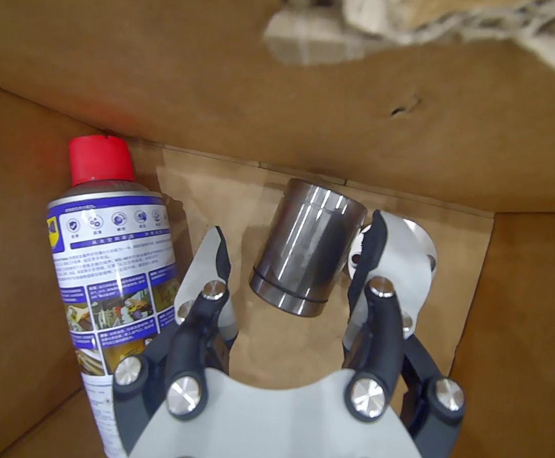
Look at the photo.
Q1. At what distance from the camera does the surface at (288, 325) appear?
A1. 18.4 centimetres.

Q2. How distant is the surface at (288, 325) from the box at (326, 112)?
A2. 15.7 centimetres.

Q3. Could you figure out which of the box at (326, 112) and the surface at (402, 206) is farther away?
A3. The surface at (402, 206).

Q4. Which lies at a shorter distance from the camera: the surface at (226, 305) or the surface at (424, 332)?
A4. The surface at (226, 305).

